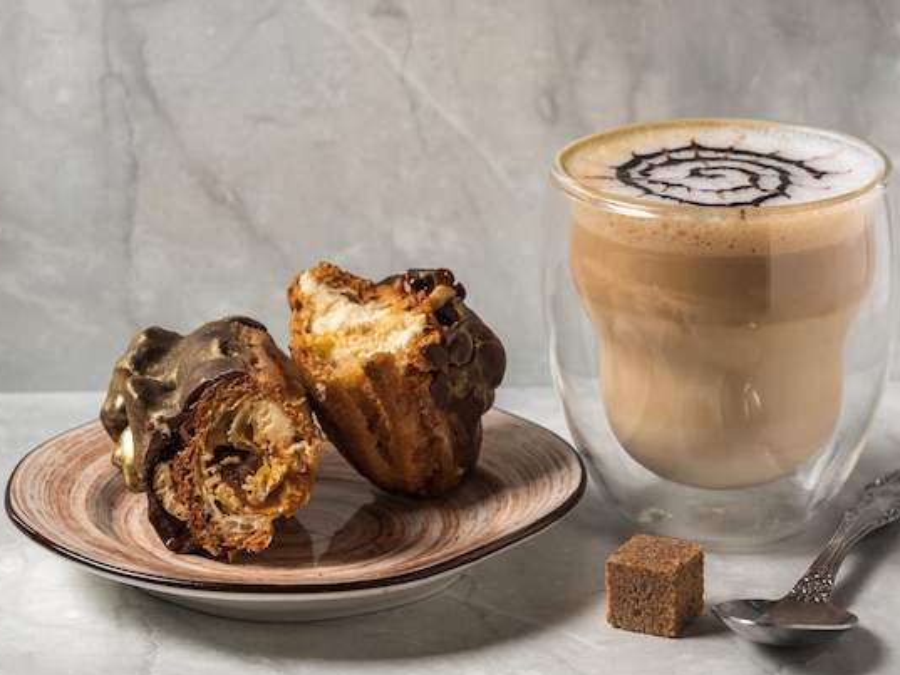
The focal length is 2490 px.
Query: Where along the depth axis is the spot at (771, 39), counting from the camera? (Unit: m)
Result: 0.773 m
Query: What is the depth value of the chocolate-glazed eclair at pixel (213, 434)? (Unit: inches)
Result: 25.1 in
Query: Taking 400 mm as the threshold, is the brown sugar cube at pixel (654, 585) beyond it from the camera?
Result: yep
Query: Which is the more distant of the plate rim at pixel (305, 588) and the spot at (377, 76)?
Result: the spot at (377, 76)
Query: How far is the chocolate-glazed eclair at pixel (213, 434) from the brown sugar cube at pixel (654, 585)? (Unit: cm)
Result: 11.9 cm
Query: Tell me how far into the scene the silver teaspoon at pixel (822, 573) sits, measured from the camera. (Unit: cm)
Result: 65.0 cm
